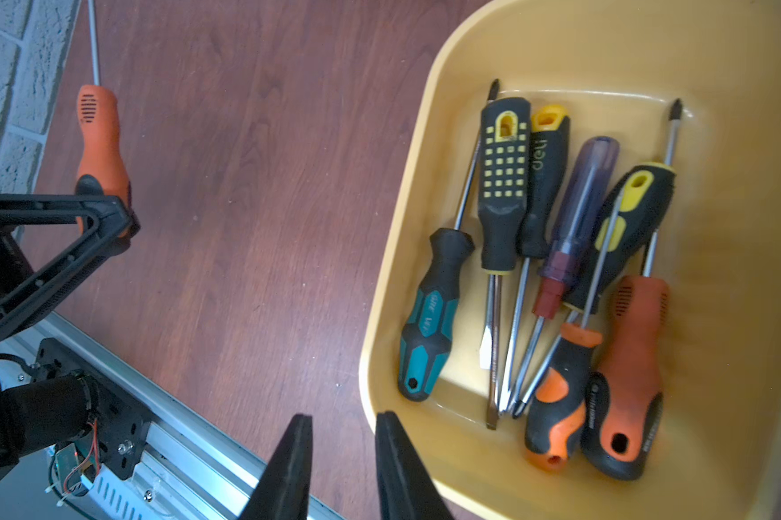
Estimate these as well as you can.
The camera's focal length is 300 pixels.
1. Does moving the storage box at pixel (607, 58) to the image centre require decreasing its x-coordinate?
Yes.
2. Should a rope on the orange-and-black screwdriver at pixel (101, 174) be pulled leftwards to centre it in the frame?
No.
